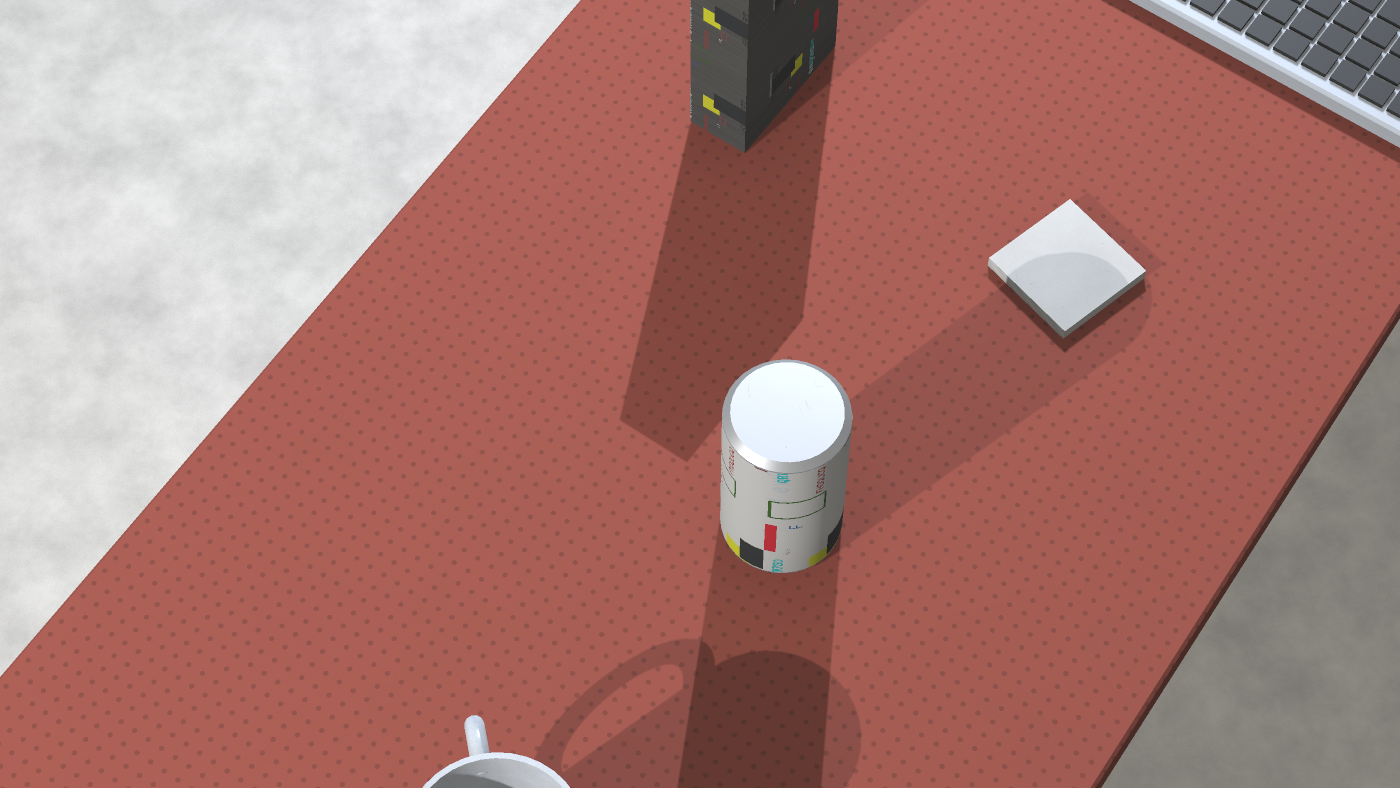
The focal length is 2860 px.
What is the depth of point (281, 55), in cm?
252.0
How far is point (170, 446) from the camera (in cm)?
232.6
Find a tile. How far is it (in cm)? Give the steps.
Pixel: (1066, 268)
Edges: (1028, 229), (1105, 306)
Size in the image = sqrt((1105 - 1028)^2 + (306 - 229)^2) = 109 px
Real size ≈ 6.4 cm
Distance from the camera = focal length * real size / size in the image = 2860 * 6.4 / 109 = 167.9 cm
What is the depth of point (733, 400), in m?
1.448
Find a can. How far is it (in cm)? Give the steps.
Pixel: (784, 465)
Edges: (721, 464), (847, 468)
Size in the image = sqrt((847 - 721)^2 + (468 - 464)^2) = 126 px
Real size ≈ 6.4 cm
Distance from the camera = focal length * real size / size in the image = 2860 * 6.4 / 126 = 145.3 cm
